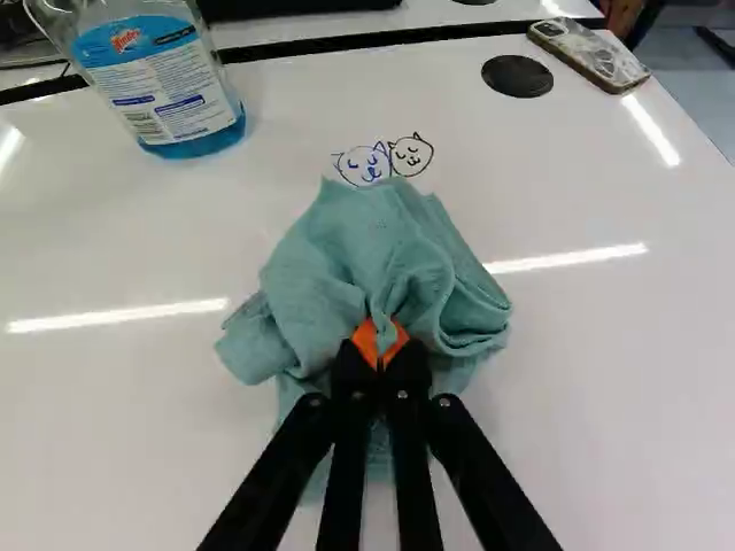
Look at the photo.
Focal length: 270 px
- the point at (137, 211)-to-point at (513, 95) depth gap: 66 mm
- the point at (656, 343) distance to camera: 211 mm
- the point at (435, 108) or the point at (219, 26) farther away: the point at (219, 26)
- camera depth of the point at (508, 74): 347 mm
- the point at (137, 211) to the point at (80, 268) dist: 69 mm
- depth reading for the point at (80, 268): 240 mm
